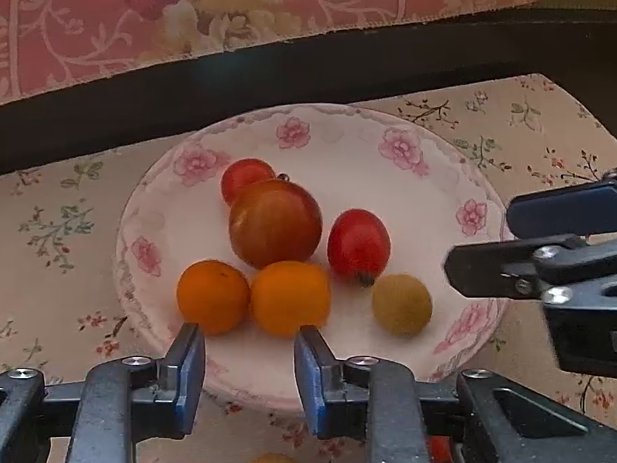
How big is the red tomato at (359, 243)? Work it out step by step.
Physical size ≈ 3.2 cm
Edges: (347, 279), (371, 213)
Size in pixels = sqrt((371 - 347)^2 + (279 - 213)^2) = 70 px
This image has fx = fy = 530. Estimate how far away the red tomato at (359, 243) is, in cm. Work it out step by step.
Depth = focal length * physical size / size in pixels = 530 * 3.2 / 70 = 24.2 cm
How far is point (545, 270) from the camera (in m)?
0.13
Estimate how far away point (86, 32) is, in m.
0.29
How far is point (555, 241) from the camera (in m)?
0.13
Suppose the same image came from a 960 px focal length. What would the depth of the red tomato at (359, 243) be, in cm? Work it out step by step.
Depth = focal length * physical size / size in pixels = 960 * 3.2 / 70 = 43.9 cm
